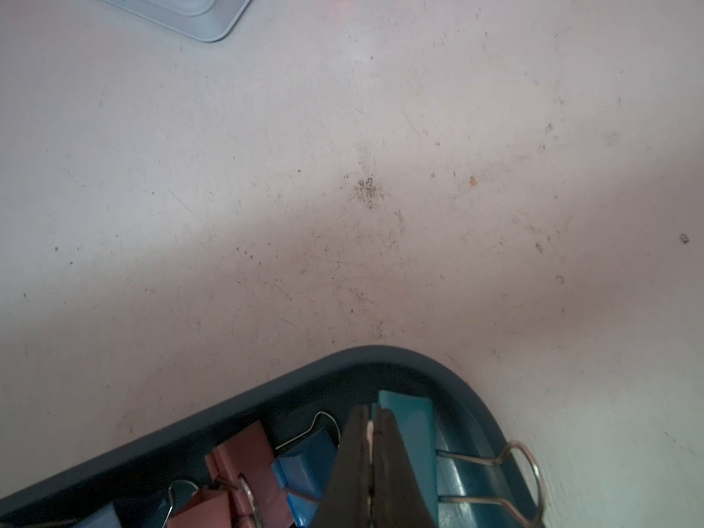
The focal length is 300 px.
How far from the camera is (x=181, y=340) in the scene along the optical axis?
0.631ft

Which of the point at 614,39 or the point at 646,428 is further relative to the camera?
the point at 614,39

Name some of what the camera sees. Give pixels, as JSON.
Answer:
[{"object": "teal binder clip", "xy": [411, 438]}]

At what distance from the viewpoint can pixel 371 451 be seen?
7.7 cm

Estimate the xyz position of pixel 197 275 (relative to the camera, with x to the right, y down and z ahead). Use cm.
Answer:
(-10.0, 0.7, 20.0)

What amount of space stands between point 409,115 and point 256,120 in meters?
0.111

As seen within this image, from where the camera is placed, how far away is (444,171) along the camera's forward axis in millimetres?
191

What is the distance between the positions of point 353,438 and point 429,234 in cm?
13.0

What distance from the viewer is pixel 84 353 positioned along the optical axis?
0.656 feet

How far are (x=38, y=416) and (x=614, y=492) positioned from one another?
33.2 centimetres

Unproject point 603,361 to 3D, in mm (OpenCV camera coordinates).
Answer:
(140, 50, 156)

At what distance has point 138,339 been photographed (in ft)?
0.645

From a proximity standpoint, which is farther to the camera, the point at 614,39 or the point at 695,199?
the point at 614,39

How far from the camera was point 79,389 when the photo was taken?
19.5 centimetres

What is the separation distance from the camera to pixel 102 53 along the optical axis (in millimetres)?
252

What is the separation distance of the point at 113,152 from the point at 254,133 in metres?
0.108

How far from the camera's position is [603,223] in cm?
17.0
